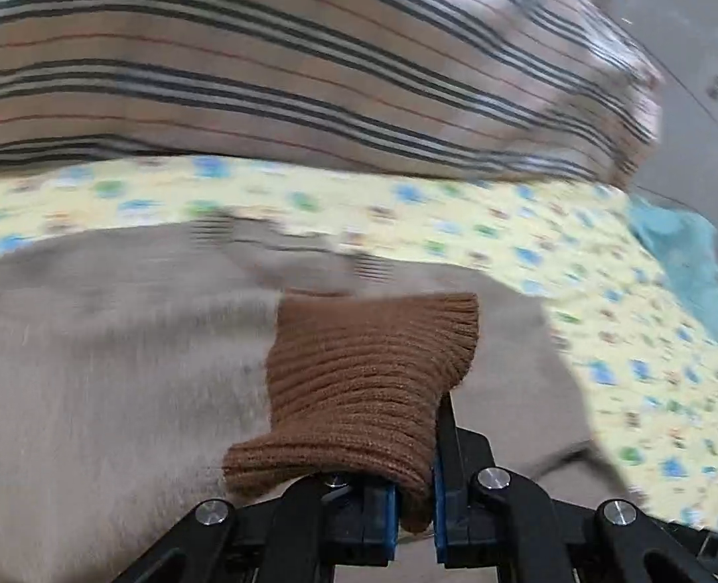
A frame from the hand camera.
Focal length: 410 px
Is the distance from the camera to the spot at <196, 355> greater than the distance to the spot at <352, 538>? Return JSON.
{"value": true}
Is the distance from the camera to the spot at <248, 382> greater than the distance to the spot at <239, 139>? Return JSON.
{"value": false}
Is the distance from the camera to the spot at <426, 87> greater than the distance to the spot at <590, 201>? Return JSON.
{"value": false}
